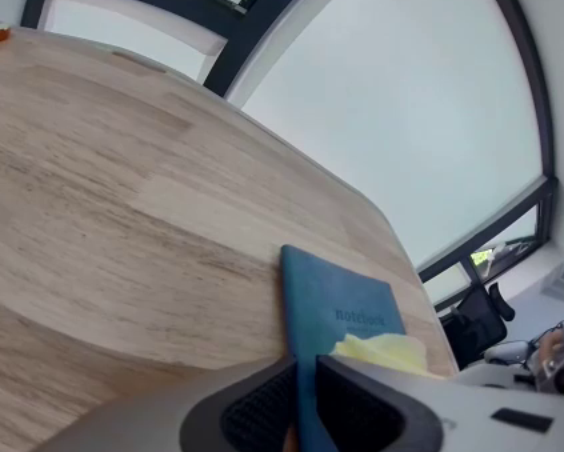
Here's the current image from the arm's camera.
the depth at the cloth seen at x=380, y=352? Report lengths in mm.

92

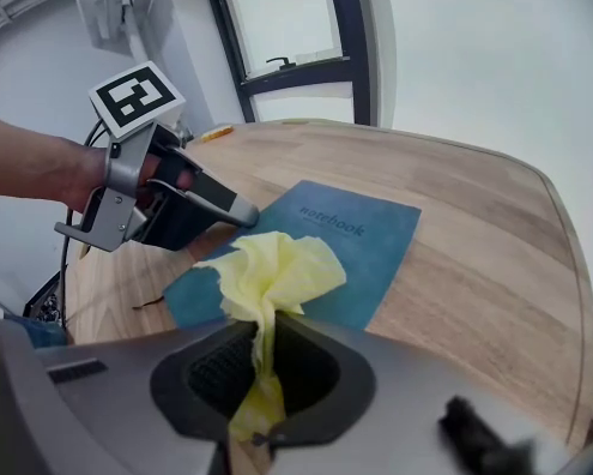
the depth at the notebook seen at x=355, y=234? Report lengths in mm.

158

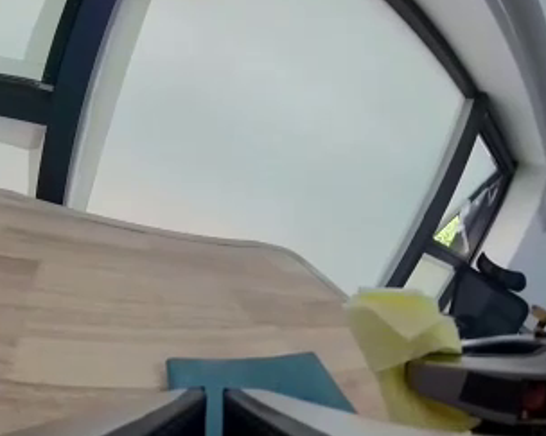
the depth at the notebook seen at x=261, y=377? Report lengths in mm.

194

